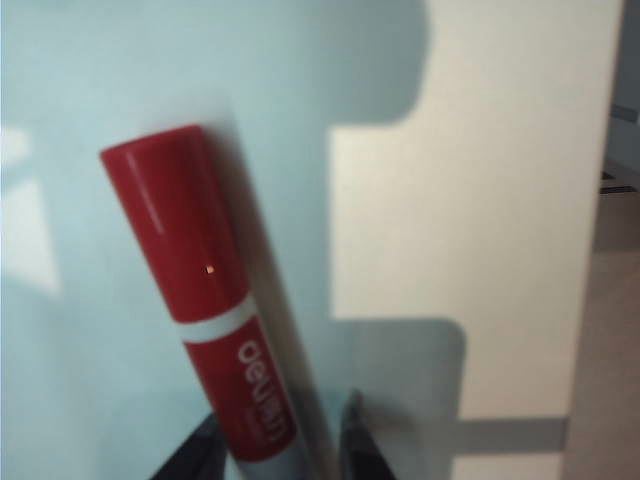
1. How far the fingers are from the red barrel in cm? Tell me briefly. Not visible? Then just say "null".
The Euclidean distance from the gripper fingertips to the red barrel is 3.6 cm.
